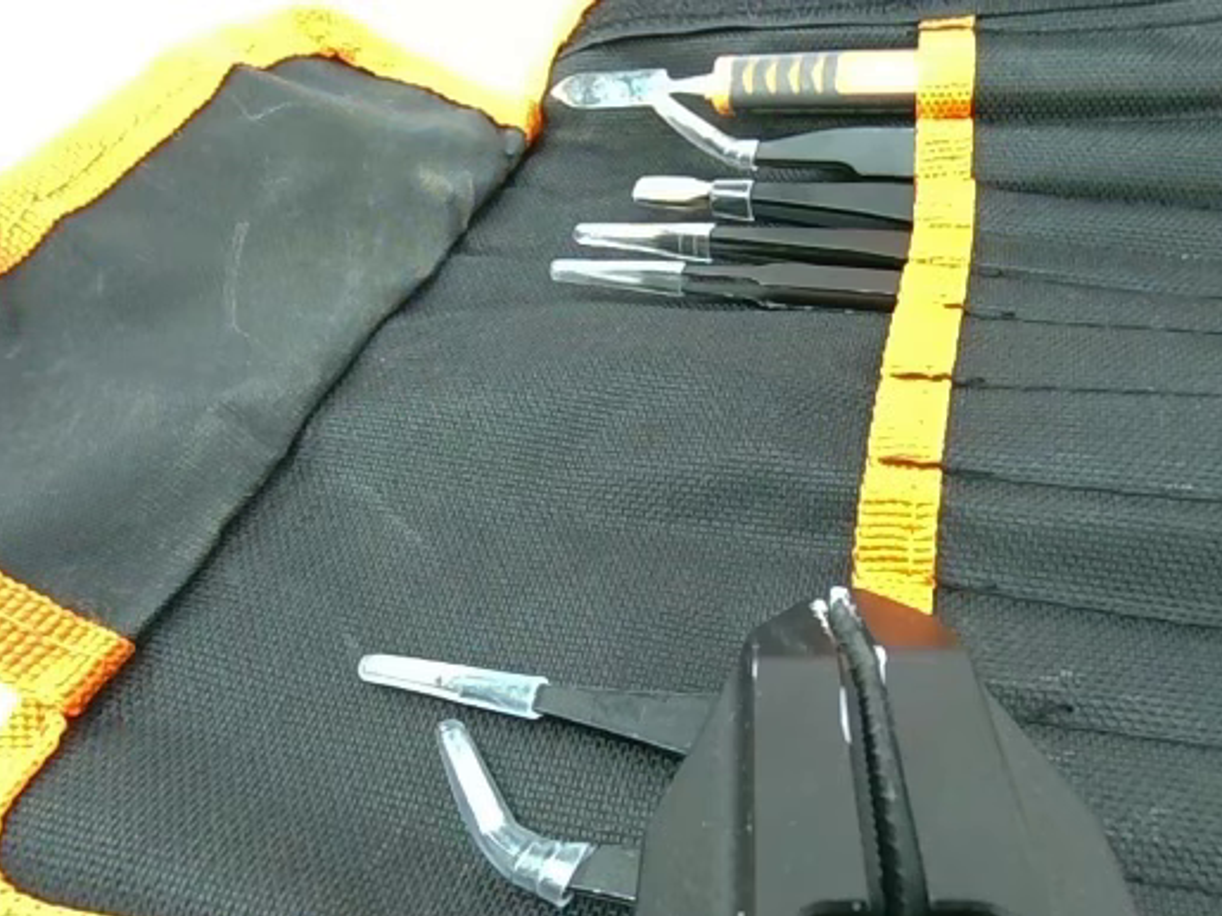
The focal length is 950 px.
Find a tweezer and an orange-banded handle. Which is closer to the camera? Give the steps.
Tweezer: pixel (781, 283), depth ≈ 15.3 cm
Orange-banded handle: pixel (807, 81), depth ≈ 17.4 cm
Compare the depths: 15.3 < 17.4
Closer: tweezer
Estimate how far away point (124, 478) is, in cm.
12.6
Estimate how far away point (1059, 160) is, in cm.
16.3
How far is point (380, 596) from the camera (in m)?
0.118
